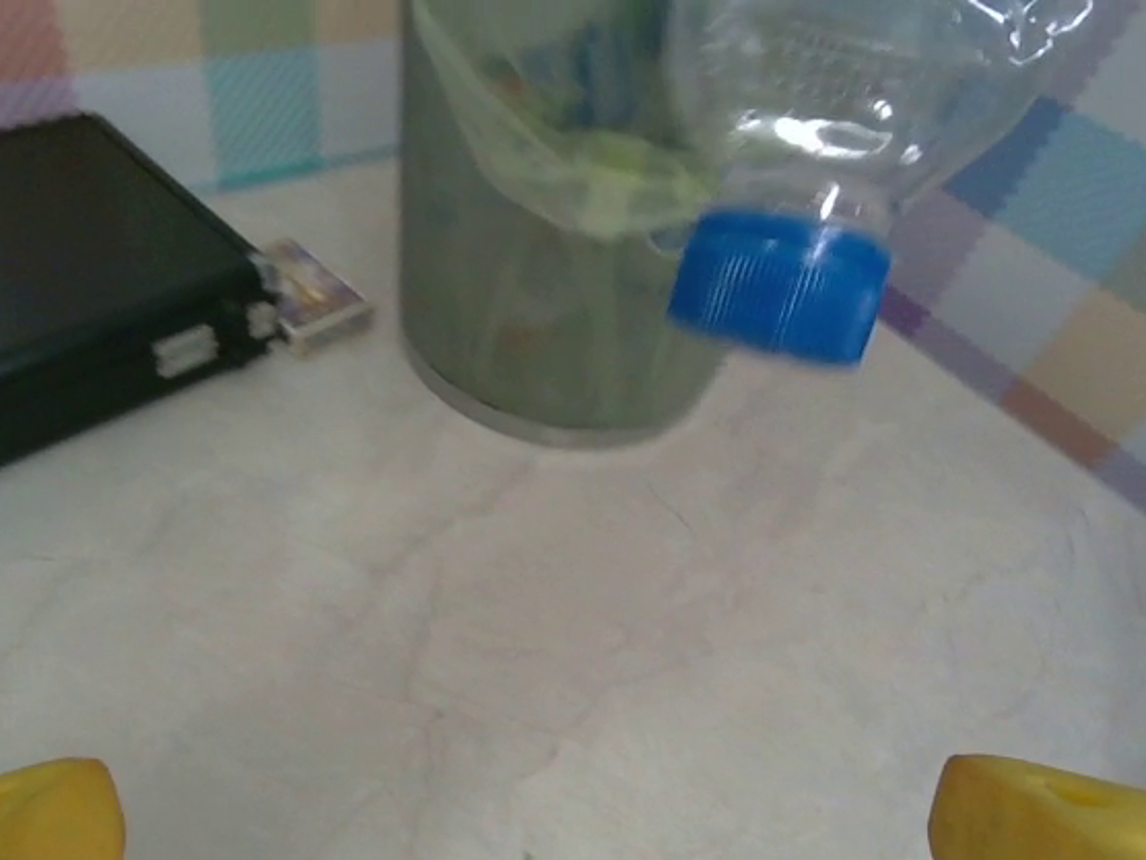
<question>Is the cap near (780,285) under 1 centimetre wide?</question>
<answer>no</answer>
<question>The bin near (510,310) is staying where it is; to get the cap near (780,285) there, must it go farther from the camera or closer to it?</question>
<answer>farther</answer>
<question>Is the bin near (510,310) on the right-hand or left-hand side of the cap near (780,285) in this picture?</question>
<answer>left</answer>
